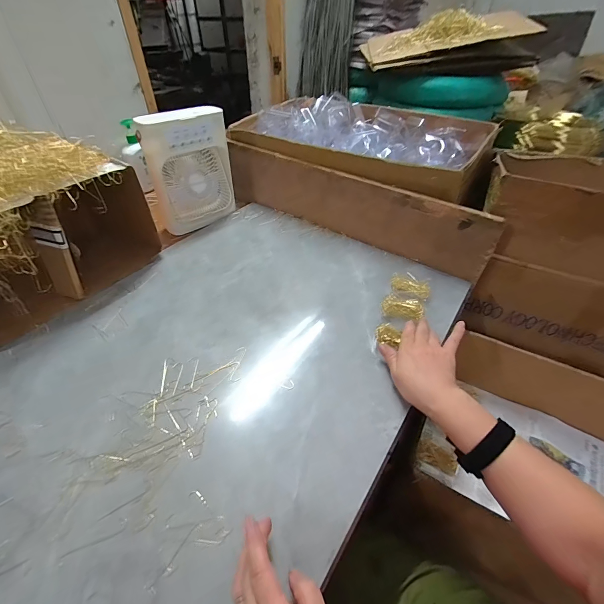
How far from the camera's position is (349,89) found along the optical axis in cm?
151.1

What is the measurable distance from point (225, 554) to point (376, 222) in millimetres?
669

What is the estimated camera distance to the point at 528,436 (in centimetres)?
64.6

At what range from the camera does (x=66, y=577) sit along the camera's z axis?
312 mm

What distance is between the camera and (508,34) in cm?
107.3

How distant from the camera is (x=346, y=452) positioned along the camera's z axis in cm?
40.3

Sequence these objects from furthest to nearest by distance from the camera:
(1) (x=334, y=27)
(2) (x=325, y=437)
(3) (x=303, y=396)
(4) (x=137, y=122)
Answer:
(1) (x=334, y=27) > (4) (x=137, y=122) > (3) (x=303, y=396) > (2) (x=325, y=437)

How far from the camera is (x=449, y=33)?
109.7 centimetres

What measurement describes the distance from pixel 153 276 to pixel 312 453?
470 millimetres

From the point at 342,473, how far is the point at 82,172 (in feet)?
1.948

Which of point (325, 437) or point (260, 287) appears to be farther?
point (260, 287)

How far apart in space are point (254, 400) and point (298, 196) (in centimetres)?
56.7

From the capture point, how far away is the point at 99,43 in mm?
824

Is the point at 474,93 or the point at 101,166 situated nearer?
the point at 101,166

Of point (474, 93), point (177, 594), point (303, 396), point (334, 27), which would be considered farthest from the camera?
point (334, 27)

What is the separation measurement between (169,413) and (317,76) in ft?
5.241

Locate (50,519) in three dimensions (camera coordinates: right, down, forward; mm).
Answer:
(-273, 236, 345)

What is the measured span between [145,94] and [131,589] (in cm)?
115.7

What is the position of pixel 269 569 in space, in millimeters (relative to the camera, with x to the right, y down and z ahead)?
(-27, 226, 268)

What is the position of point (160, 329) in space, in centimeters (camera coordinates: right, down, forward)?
(-24.2, 4.6, 54.4)

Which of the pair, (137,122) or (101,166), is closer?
(101,166)

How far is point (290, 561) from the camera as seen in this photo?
1.056 ft

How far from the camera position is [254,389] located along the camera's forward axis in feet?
1.536
